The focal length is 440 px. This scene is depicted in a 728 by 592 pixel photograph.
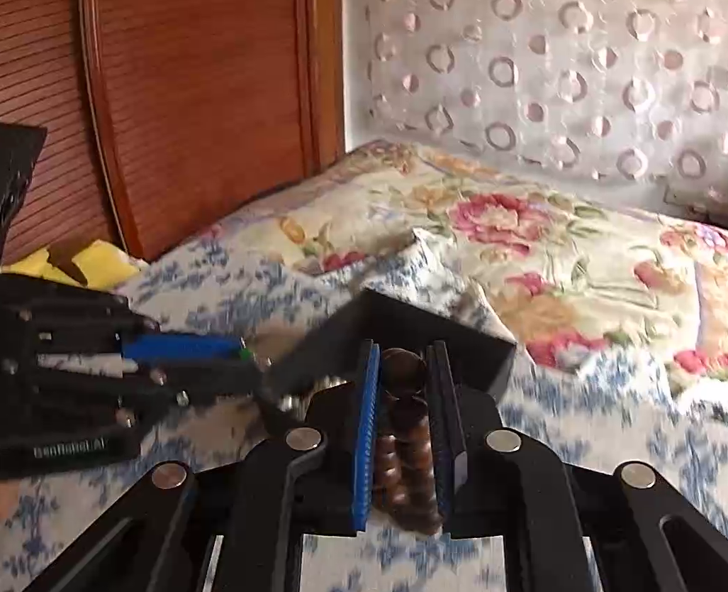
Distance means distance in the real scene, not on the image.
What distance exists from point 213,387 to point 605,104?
78.02 inches

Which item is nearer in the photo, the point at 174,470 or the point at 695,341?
the point at 174,470

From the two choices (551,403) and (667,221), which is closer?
(551,403)

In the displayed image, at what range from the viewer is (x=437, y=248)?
0.998 meters

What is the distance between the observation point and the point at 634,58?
54.16 inches

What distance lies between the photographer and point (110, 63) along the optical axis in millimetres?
720

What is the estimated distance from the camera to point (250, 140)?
3.854ft

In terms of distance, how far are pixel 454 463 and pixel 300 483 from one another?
2.7 cm

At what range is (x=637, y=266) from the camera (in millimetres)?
907

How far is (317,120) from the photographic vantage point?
137.9 centimetres

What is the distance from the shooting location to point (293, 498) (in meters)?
0.067

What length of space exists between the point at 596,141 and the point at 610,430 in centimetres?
183.1

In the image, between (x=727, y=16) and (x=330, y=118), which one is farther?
(x=330, y=118)

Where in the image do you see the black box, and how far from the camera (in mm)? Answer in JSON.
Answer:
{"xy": [475, 343], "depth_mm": 294}

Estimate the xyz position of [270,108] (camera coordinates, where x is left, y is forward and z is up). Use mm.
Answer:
(287, 1193, 547)

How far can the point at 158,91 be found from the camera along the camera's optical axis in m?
0.860

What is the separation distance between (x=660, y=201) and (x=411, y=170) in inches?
49.39

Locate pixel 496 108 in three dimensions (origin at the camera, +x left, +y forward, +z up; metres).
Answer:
(-0.620, 1.859, 0.879)
